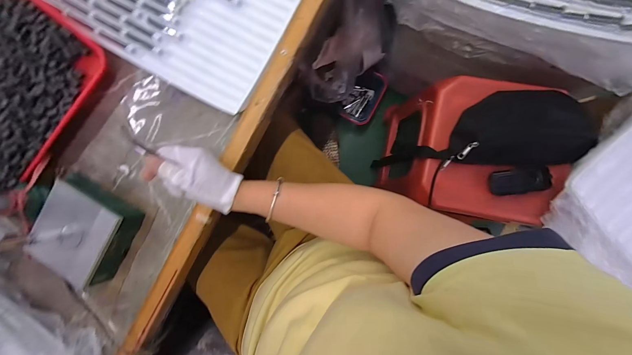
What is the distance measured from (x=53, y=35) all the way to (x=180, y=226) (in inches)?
13.91

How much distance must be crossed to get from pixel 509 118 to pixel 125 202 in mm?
732

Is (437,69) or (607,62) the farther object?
(437,69)

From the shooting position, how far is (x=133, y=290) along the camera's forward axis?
43.4 cm

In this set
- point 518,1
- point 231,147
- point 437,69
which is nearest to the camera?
point 231,147

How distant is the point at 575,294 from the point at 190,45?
50.4 cm

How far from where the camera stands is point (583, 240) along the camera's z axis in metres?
0.49

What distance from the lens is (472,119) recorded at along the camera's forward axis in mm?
552

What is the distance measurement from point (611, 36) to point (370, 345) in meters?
0.59

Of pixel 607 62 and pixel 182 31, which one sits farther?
pixel 607 62

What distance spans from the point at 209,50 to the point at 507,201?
0.62m

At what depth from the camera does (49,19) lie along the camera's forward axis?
1.350ft

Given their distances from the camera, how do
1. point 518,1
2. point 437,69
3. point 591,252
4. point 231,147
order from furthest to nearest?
point 437,69
point 591,252
point 518,1
point 231,147

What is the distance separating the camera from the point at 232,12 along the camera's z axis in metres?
0.41

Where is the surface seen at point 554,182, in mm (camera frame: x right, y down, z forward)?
(475, 10, 529)

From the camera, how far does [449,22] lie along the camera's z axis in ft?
1.78

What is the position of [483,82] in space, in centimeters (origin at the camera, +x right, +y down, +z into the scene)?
(34.8, -19.7, 55.0)

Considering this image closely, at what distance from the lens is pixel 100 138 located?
443 millimetres

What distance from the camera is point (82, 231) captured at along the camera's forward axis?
1.270 feet

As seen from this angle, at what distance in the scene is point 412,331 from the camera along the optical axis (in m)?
0.17

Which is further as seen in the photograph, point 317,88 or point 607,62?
point 317,88

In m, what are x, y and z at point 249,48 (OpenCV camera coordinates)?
(-0.101, -0.195, 0.401)

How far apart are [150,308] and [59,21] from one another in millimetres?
459
